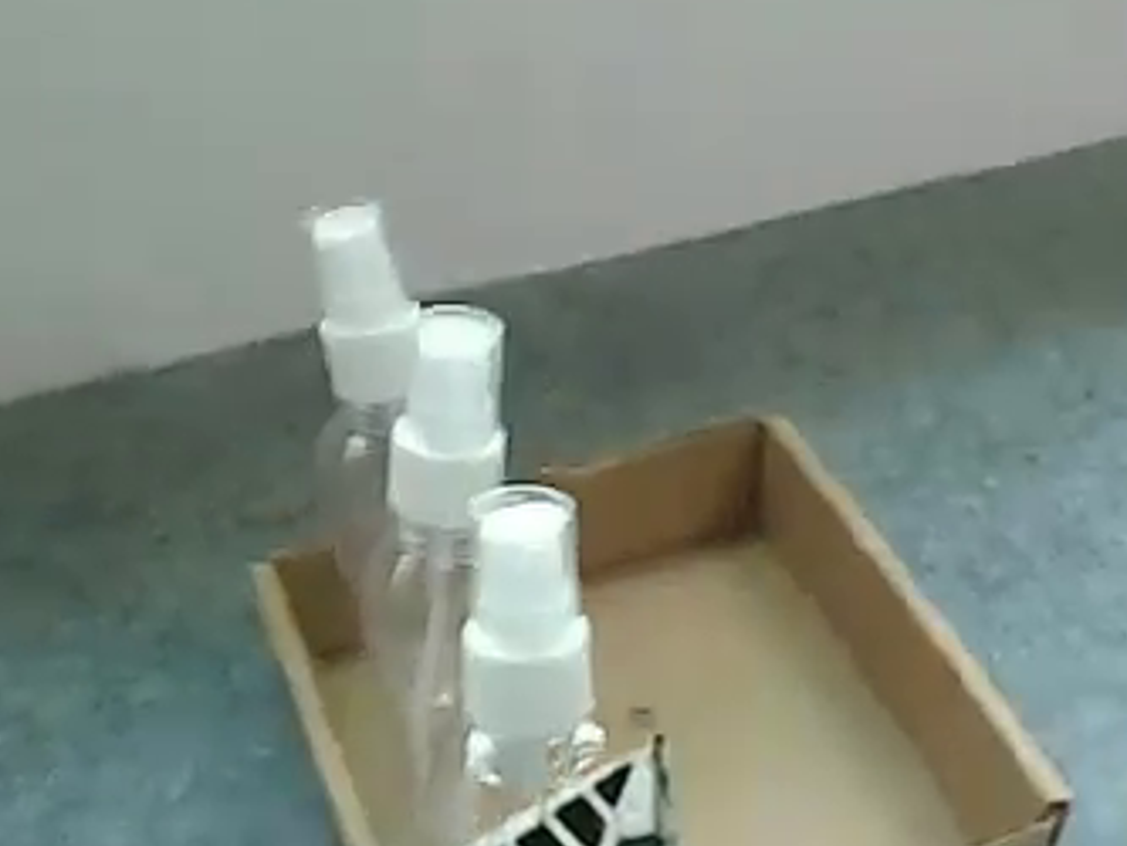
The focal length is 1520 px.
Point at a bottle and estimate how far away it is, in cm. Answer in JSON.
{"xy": [363, 333], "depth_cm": 32.7}
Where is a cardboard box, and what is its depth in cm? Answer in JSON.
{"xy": [868, 796], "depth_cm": 39.6}
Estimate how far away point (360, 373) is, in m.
0.330
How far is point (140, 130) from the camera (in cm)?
46.9
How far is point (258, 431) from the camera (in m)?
0.506
